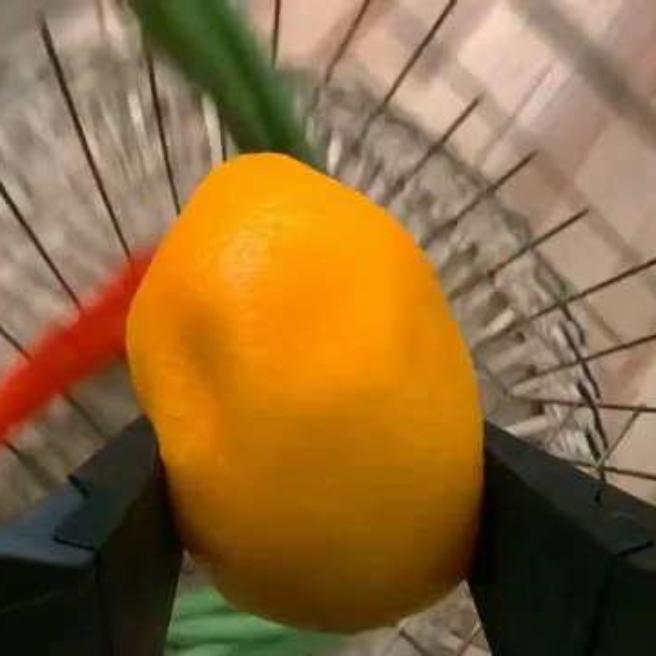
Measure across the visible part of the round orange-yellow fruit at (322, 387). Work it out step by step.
Real size ≈ 4.7 cm
Endpoints: (160, 436), (463, 345)
Size in pixels = √((463 − 160)² + (436 − 345)²) = 316 px
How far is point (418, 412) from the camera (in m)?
0.077
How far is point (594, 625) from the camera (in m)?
0.063
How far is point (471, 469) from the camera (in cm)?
8.2
